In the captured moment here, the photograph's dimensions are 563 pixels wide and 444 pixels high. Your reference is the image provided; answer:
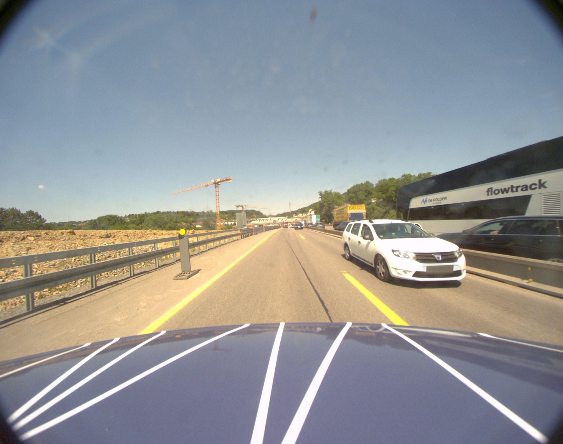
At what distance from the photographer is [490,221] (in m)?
8.24

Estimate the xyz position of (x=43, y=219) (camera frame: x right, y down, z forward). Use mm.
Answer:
(-78418, -1531, 64783)

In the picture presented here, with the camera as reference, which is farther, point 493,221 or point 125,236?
point 125,236

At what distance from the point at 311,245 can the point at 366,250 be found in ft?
25.1

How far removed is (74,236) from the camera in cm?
1284

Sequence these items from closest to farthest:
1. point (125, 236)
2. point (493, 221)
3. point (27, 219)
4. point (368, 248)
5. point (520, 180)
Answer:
point (368, 248), point (520, 180), point (493, 221), point (125, 236), point (27, 219)

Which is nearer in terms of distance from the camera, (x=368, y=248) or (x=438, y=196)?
(x=368, y=248)

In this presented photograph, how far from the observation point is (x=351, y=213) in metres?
27.2

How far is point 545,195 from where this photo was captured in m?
6.48

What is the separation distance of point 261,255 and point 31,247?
36.0 ft

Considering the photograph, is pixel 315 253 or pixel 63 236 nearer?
pixel 315 253

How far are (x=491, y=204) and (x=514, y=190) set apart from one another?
3.37 ft

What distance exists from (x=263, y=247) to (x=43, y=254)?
35.7 feet

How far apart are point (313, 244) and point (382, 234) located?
6758 millimetres

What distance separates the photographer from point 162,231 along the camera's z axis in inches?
868

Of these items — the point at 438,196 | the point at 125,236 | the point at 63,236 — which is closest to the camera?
the point at 438,196

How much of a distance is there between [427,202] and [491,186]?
11.9 ft

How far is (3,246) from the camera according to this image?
8659mm

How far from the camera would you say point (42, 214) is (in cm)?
6485

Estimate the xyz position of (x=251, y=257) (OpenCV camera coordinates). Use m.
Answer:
(-1.51, 1.65, 9.66)

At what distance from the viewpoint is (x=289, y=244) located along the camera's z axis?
14563 mm

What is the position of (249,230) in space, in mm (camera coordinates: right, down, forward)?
(-4394, 843, 25841)

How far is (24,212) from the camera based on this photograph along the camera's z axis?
62.4 meters
